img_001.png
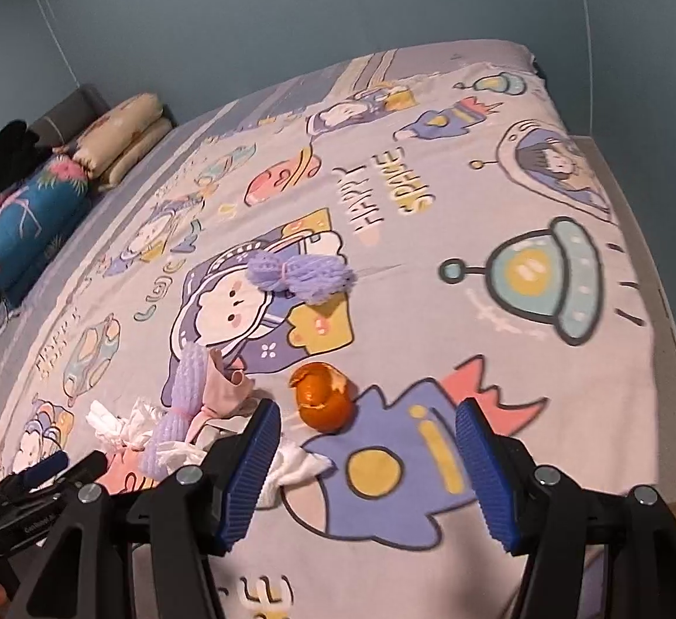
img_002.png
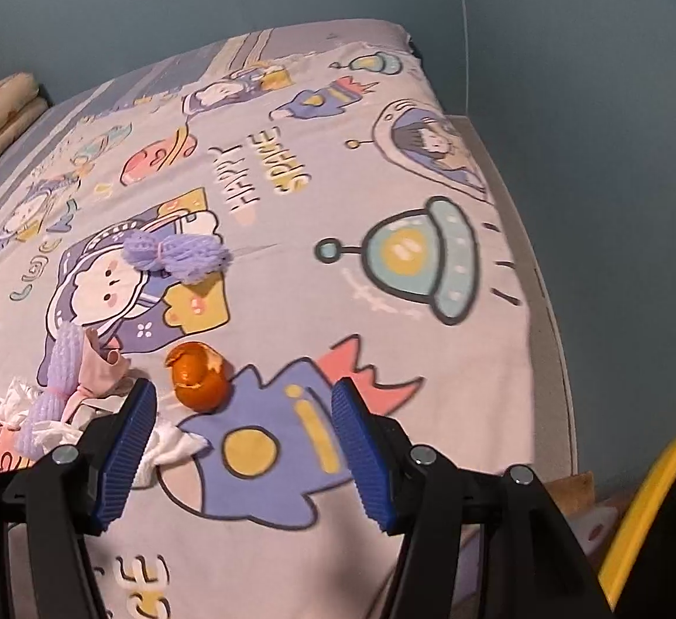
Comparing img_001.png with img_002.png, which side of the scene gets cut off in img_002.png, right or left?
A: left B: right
A
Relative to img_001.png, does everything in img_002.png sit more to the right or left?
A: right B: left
B
